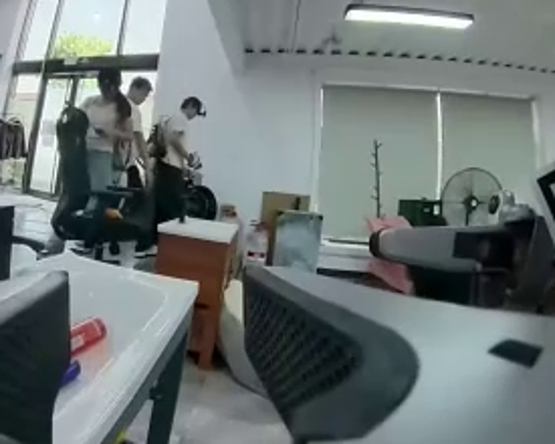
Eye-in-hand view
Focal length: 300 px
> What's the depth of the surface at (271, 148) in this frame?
13.4 ft from the camera.
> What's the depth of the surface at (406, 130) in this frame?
14.1 ft from the camera.
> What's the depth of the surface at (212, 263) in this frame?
5.4 ft from the camera.
